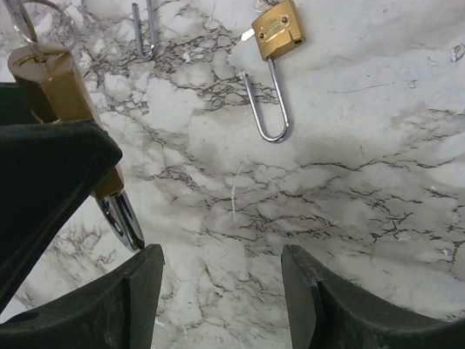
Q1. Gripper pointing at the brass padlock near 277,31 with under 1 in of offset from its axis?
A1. no

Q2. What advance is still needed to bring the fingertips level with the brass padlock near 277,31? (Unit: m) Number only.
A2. 0.140

